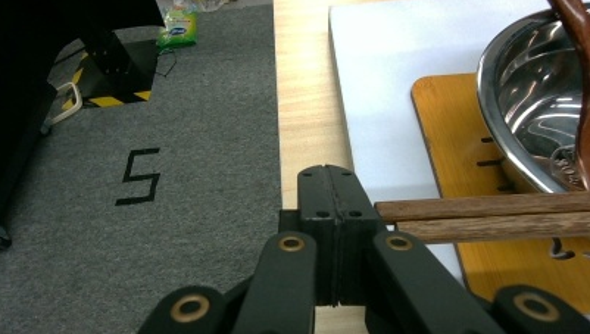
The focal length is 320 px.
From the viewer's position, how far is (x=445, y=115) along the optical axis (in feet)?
0.611

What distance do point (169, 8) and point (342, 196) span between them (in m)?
1.683

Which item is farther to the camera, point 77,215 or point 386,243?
point 77,215

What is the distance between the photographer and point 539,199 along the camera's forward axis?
3.88 inches

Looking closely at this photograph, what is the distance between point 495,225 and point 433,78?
13.3 cm

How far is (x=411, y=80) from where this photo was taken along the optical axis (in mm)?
208

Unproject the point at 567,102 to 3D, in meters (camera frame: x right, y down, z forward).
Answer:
(0.144, -0.034, 0.166)

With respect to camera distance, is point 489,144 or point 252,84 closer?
point 489,144

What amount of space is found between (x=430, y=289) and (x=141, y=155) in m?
1.119

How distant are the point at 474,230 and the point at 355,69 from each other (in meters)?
0.149

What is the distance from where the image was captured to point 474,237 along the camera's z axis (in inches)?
3.81

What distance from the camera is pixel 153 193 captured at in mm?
959

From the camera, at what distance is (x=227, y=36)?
135.5 centimetres

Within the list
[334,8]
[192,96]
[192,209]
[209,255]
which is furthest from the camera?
[192,96]

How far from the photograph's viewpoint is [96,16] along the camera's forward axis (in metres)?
1.098

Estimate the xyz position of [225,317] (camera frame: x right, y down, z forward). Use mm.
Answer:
(-12, 26, 55)

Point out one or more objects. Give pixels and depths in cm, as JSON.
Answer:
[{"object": "chopsticks", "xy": [495, 217], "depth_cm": 9.8}, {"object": "steel bowl", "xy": [527, 103], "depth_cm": 16.4}]

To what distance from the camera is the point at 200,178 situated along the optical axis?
3.203 ft
